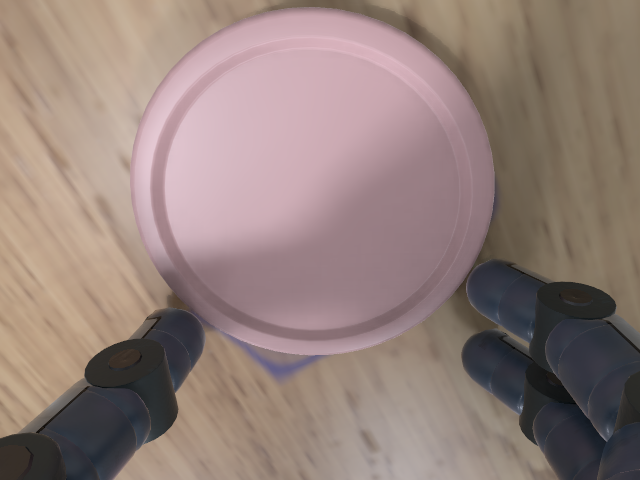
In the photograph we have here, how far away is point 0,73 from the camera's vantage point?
10.2cm

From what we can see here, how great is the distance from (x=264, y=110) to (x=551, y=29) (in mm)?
60

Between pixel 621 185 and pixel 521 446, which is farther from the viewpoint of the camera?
pixel 521 446

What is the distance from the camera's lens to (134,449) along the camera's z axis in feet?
0.290

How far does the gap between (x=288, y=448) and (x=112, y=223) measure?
0.083m

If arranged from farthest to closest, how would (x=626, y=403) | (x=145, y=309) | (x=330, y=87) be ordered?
1. (x=145, y=309)
2. (x=330, y=87)
3. (x=626, y=403)

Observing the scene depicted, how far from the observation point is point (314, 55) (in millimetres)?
92

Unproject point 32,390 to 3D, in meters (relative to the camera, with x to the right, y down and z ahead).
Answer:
(-0.083, 0.043, 0.137)

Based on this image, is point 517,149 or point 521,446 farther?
point 521,446

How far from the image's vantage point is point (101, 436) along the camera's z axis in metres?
0.082

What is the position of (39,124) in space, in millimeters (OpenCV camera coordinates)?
(-62, -26, 106)

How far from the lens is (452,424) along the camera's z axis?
13.8cm

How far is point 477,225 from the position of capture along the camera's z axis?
4.06 inches

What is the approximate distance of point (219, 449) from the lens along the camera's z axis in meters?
0.145

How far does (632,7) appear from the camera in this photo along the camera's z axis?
9.3 centimetres

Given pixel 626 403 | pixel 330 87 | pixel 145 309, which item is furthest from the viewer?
pixel 145 309

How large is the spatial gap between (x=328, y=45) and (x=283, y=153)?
0.075ft

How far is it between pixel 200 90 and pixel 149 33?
0.056 feet

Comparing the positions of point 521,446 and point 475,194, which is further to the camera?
point 521,446

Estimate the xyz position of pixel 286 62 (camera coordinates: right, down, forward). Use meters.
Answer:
(-0.006, -0.034, 0.092)

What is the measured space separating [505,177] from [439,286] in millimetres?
29

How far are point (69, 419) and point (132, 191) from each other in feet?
0.151

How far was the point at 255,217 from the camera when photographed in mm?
106
